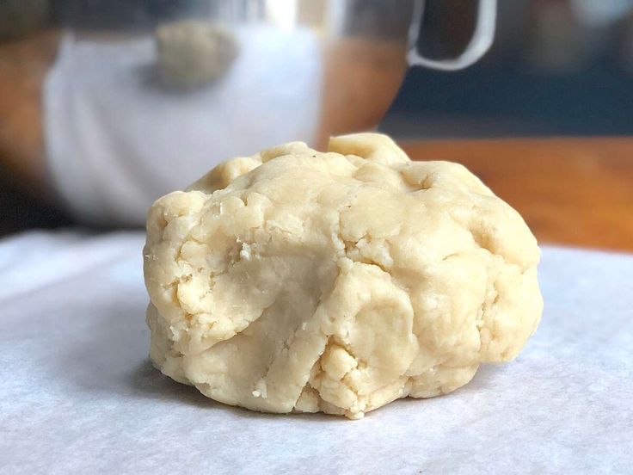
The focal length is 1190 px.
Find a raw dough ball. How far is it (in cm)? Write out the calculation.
Location: (336, 278)
Opposite edges: (147, 285), (536, 271)
Apparent size = √((536 − 147)² + (285 − 271)²) = 389 px
True size ≈ 13.5 cm
Distance from the camera = focal length × true size / apparent size = 1190 × 13.5 / 389 = 41.3 cm
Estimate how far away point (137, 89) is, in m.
0.570
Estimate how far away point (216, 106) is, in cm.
57.5
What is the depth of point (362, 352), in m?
0.408
